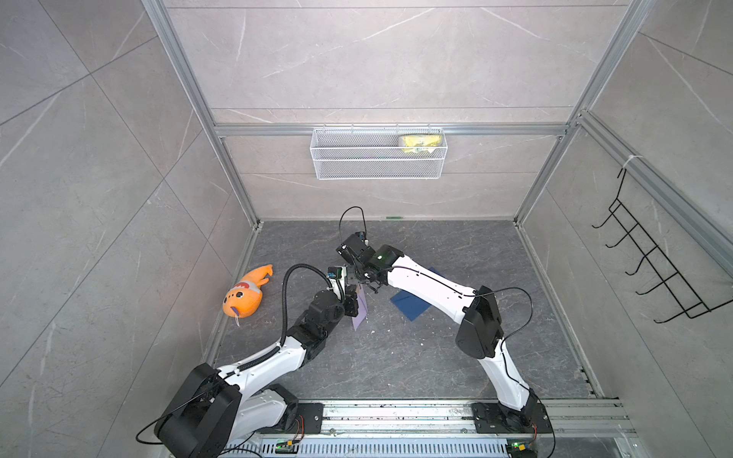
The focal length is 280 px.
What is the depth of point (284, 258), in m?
1.106
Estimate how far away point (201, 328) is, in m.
0.907
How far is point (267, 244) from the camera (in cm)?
115.0
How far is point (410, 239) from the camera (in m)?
1.165
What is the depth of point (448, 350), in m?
0.873
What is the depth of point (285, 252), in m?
1.121
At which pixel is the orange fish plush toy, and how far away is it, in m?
(242, 300), 0.883 m
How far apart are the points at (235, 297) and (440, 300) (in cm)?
65.9
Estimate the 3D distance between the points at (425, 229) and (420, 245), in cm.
9.5
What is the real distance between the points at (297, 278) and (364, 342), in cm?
34.9
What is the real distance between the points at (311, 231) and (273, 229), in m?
0.171
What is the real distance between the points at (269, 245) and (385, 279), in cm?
70.2
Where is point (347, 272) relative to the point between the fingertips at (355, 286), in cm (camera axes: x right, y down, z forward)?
-1.7, -4.9, -7.4
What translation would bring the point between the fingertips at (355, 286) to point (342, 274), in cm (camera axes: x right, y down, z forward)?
-2.9, -4.6, -10.8
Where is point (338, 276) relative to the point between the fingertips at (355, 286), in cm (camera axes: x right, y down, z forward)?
-3.7, -4.3, -12.2
